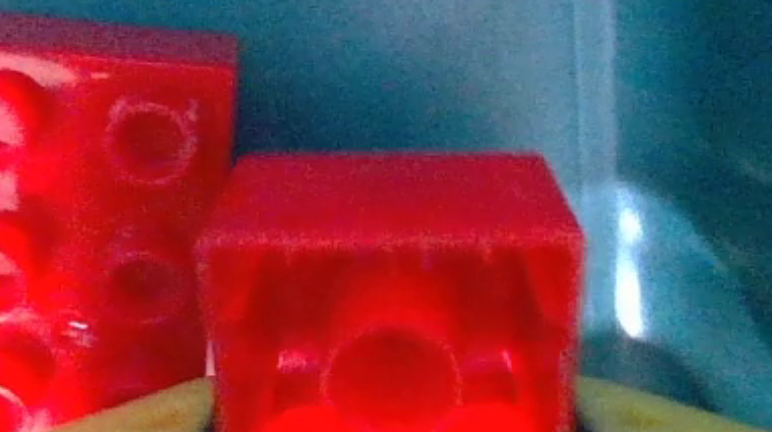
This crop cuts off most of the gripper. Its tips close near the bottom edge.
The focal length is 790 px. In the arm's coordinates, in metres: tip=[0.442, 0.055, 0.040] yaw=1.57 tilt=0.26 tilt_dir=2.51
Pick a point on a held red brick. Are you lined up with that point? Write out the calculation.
Held red brick: at (387, 338)
Going straight down, the gripper lands at: (396, 416)
Gap right in the image ≈ -0.004 m
Gap up in the image ≈ 0.022 m
Image right, in the arm's axes = (cos(yaw), sin(yaw)) = (cos(1.57), sin(1.57)) = (0.001, 1.000)
Image up, in the arm's axes = (-sin(yaw), cos(yaw)) = (-1.000, 0.001)
Move = gap right · image right + gap up · image up = -0.004 · (0.001, 1.000) + 0.022 · (-1.000, 0.001) = (-0.022, -0.004) m
Target = tip + move = (0.442, 0.055) + (-0.022, -0.004) = (0.420, 0.051) m
Length of the move = √((-0.022)² + (-0.004)²) = 0.022 m
Lined up (within 0.02 m)? 0.022 ≥ 0.02, so no
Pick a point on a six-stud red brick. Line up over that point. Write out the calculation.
Six-stud red brick: at (69, 227)
Going straight down, the gripper lands at: (396, 416)
Gap right in the image ≈ -0.035 m
Gap up in the image ≈ 0.026 m
Image right, in the arm's axes = (cos(yaw), sin(yaw)) = (cos(1.57), sin(1.57)) = (0.001, 1.000)
Image up, in the arm's axes = (-sin(yaw), cos(yaw)) = (-1.000, 0.001)
Move = gap right · image right + gap up · image up = -0.035 · (0.001, 1.000) + 0.026 · (-1.000, 0.001) = (-0.026, -0.035) m
Target = tip + move = (0.442, 0.055) + (-0.026, -0.035) = (0.416, 0.020) m
Length of the move = √((-0.026)² + (-0.035)²) = 0.044 m
Lined up to begin with (within 0.02 m)? 0.044 ≥ 0.02, so no
